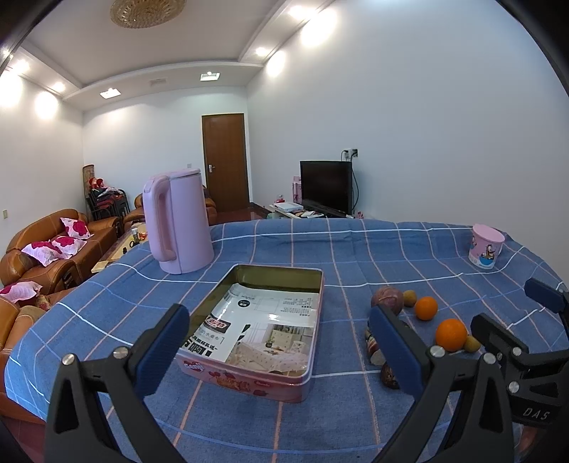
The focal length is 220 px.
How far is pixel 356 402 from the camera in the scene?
161 millimetres

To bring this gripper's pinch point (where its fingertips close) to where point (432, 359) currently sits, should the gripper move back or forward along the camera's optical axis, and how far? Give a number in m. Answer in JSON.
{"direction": "back", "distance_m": 0.074}

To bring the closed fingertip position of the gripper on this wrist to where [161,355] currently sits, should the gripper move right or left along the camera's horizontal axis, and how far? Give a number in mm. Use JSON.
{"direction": "left", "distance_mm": 48}

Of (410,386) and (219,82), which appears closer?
(410,386)

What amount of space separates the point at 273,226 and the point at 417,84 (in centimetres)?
138.7

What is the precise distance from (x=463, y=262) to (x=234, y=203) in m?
4.36

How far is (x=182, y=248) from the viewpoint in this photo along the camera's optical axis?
0.42 meters

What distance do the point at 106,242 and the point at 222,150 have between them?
9.216ft

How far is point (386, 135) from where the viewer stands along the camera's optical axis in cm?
129.4

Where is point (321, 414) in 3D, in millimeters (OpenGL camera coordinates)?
(40, -159, -154)

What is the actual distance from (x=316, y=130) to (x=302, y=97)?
511mm

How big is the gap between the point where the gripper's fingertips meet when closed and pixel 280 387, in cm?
9.7

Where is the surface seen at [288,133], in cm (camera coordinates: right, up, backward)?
(13.9, 143.8, -259.6)

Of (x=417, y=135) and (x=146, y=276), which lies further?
(x=417, y=135)

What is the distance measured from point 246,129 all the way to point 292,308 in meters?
4.51

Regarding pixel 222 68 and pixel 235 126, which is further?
pixel 235 126

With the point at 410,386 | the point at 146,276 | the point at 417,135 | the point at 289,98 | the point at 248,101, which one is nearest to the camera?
the point at 410,386

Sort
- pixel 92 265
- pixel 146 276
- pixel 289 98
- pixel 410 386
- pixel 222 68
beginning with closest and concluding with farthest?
pixel 410 386 < pixel 146 276 < pixel 92 265 < pixel 289 98 < pixel 222 68

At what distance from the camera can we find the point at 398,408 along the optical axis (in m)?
0.14

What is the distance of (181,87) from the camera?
3151 mm

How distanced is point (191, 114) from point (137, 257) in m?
4.19

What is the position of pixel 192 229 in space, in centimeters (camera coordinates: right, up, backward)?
(-17.7, 3.0, -42.8)

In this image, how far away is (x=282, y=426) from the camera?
145mm

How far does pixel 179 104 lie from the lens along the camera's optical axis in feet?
10.86

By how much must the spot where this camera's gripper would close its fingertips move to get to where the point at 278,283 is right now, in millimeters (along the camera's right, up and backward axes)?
(1, -30, -223)

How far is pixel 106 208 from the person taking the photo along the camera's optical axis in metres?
2.83

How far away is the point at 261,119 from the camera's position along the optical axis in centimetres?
331.1
